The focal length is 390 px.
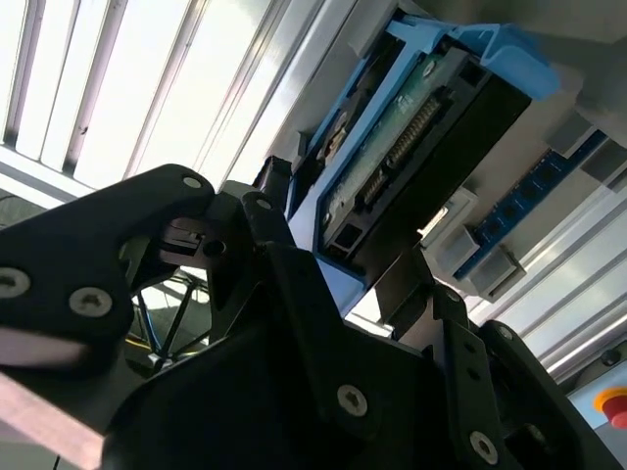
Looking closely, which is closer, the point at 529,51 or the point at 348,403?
the point at 348,403

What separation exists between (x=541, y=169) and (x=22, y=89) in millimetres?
342

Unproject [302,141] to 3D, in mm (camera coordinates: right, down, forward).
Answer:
(-6, -58, 247)

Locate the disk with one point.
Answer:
[411,128]

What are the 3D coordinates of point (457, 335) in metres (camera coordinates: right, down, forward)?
(0.036, 0.025, 0.096)

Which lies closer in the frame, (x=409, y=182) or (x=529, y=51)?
(x=529, y=51)

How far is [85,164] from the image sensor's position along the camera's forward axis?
0.275 m

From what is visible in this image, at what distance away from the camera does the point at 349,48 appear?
226 millimetres

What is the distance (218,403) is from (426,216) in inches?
3.13

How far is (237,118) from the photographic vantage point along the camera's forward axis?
257mm

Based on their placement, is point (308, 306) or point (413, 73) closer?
point (308, 306)

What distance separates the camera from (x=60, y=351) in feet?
0.186

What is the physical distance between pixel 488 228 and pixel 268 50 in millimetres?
190

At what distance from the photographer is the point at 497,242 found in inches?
10.40

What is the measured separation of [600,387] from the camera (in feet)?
1.140

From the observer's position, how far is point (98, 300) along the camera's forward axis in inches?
2.48

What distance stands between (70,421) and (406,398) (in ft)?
0.196

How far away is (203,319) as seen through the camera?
1.507 m
